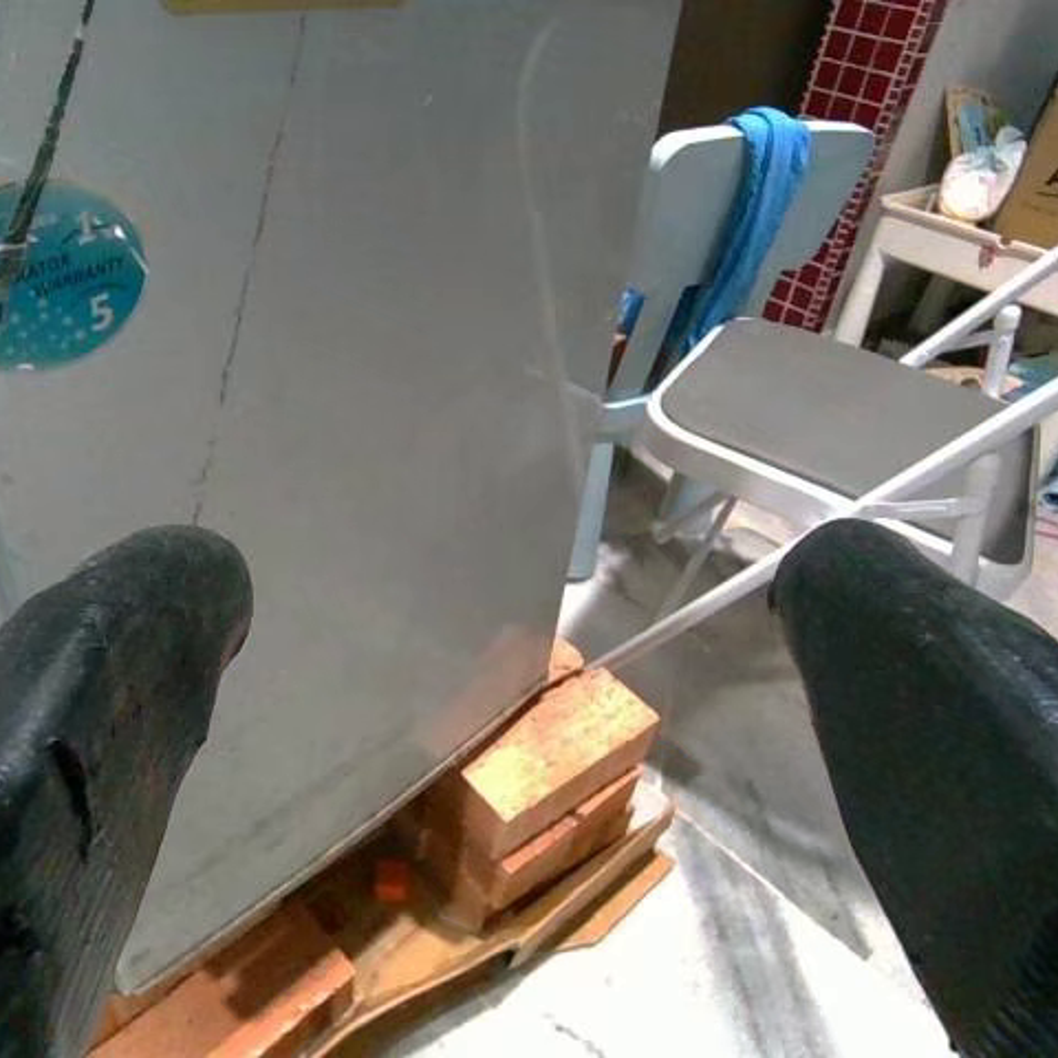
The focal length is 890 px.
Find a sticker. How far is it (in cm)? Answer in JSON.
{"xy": [38, 307], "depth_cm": 31.5}
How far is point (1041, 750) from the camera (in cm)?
6.3
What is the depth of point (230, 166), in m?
0.34
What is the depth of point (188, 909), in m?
0.58
